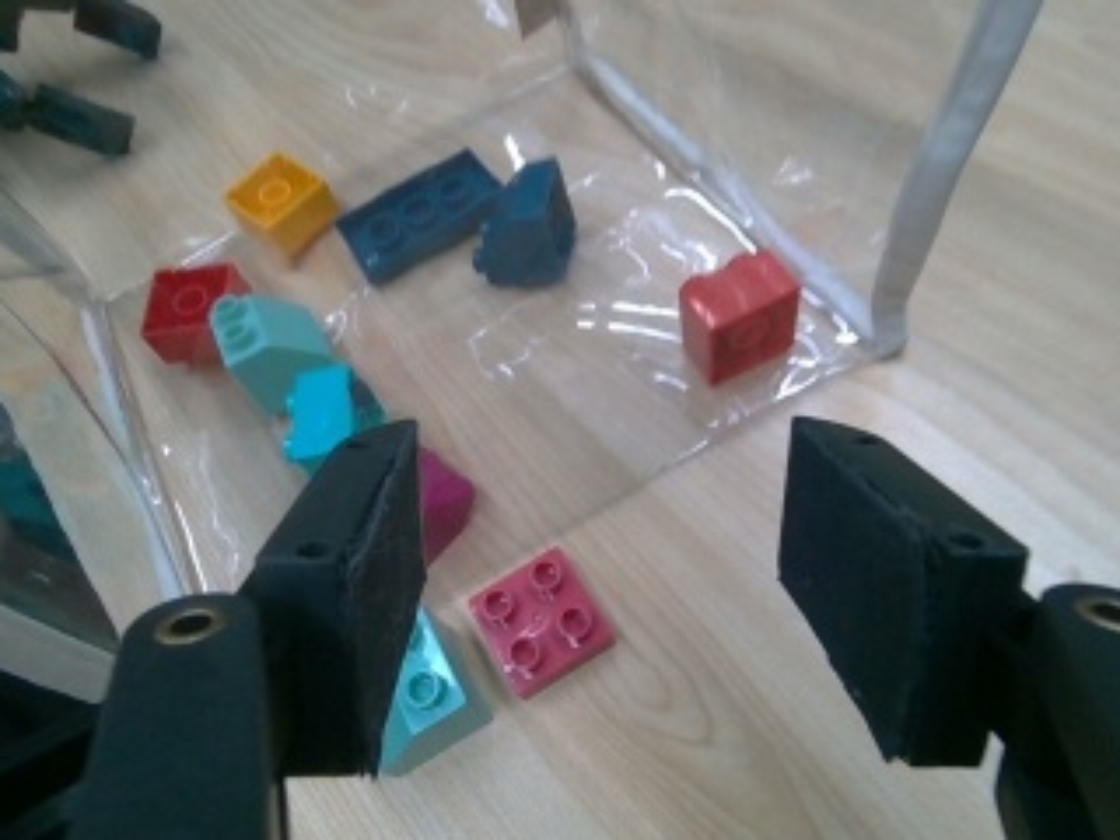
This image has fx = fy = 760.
Sliding the light teal sloped brick located at column 425, row 687 away from the red brick located at column 743, row 313? Push it right or left, as the camera sees it?
Answer:
left
Turned a quarter turn counterclockwise, would the orange brick located at column 278, row 197 sit above the pink flat brick located at column 547, row 621 in the picture?
Answer:
no
Tracing a straight line with your finger from the red brick located at column 743, row 313 toward the magenta brick located at column 446, row 502, do you move left or right?
Answer:
left
A point further along the ray from the orange brick located at column 278, row 197 past the pink flat brick located at column 547, row 621 lies on which side of the pink flat brick located at column 547, row 621, left or right?
Answer:
right
